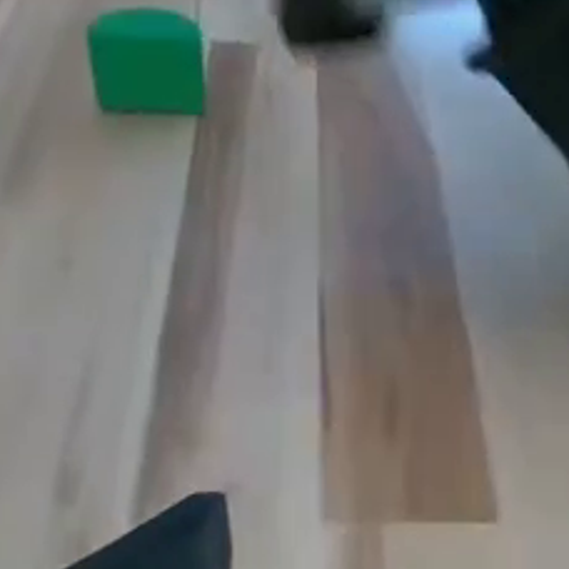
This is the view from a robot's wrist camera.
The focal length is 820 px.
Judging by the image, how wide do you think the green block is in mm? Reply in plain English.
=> The width of the green block is 38mm.
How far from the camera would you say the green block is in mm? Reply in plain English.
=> The scene depth at the green block is 275mm.
